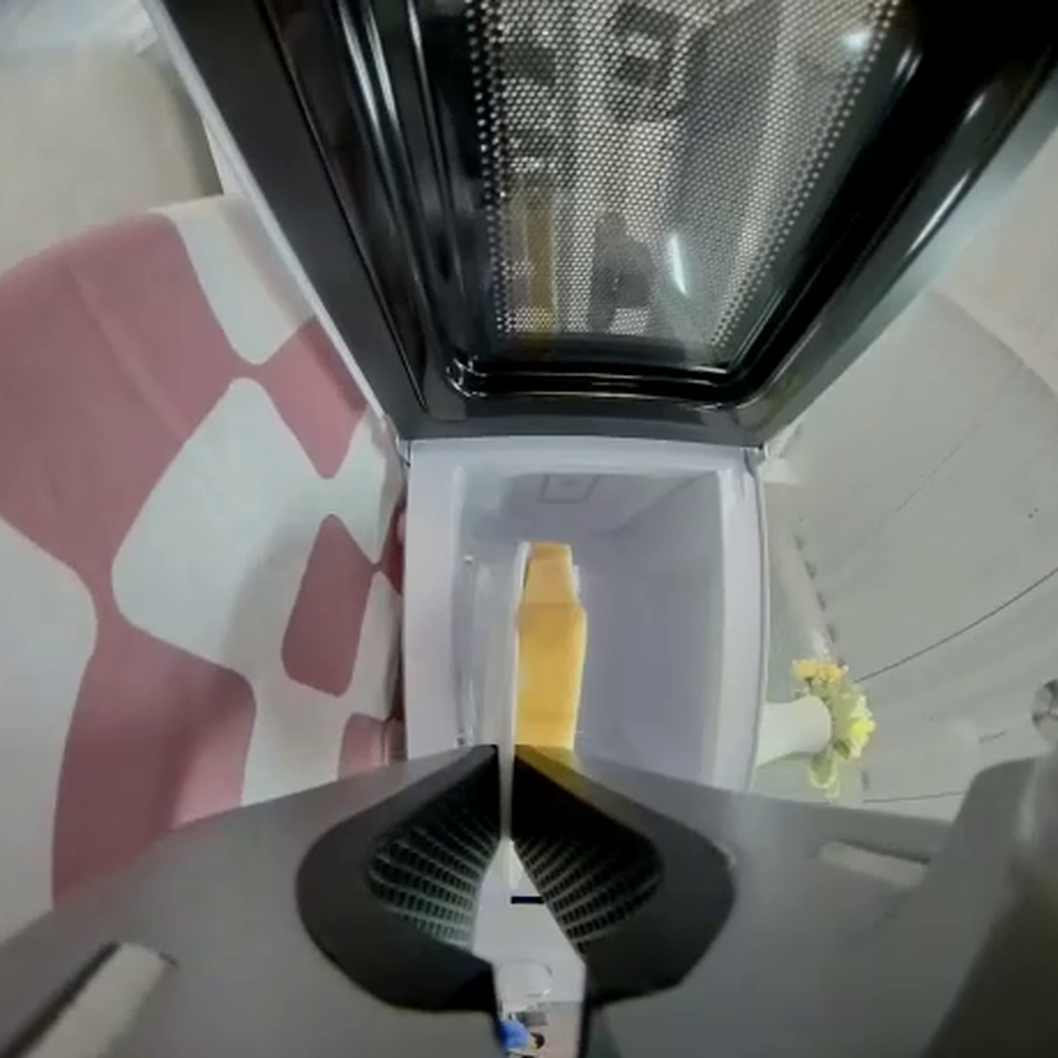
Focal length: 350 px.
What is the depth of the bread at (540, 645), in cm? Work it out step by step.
Physical span ≈ 2.2 cm
Opposite edges: (516, 645), (583, 647)
Apparent span = √((583 - 516)² + (647 - 645)²) = 67 px
Distance from the camera = focal length · physical span / apparent span = 350 · 2.2 / 67 = 11.5 cm
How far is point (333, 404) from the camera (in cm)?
14.6
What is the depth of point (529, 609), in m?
0.115
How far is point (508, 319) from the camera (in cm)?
13.3
